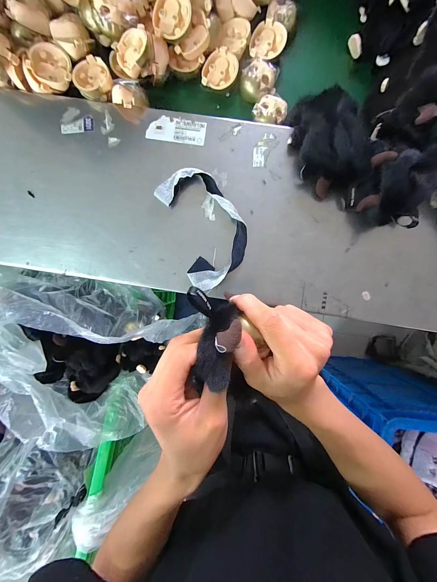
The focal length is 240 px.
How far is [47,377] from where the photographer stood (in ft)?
1.568

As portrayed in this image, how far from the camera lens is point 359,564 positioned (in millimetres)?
216

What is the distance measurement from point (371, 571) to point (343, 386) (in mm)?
569

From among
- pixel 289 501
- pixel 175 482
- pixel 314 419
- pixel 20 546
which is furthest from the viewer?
pixel 20 546

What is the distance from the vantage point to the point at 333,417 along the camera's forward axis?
0.850 ft

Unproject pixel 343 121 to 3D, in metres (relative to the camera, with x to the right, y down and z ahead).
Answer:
(0.147, -0.201, 0.280)

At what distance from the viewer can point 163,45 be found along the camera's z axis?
30.2cm

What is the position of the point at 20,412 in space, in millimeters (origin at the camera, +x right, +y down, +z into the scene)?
(-371, 228, 443)

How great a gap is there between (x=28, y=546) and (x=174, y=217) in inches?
30.34

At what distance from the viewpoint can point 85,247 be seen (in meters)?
0.324

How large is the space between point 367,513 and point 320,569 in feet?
0.322

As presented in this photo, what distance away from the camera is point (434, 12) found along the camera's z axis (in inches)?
10.29

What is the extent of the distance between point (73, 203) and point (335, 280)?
369mm

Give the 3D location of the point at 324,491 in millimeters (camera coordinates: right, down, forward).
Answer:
(132, 250, 295)

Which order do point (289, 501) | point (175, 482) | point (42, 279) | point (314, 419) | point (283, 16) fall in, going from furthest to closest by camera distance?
point (42, 279) → point (283, 16) → point (289, 501) → point (314, 419) → point (175, 482)

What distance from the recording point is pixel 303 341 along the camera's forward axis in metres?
0.201

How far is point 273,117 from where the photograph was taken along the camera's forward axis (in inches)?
12.72

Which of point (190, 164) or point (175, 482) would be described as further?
point (190, 164)

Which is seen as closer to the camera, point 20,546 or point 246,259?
point 246,259

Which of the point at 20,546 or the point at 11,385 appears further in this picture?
the point at 20,546

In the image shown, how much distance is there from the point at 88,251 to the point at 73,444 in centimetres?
39.7

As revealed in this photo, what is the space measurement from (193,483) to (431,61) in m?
0.516

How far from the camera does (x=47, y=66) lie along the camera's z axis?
31.1 cm
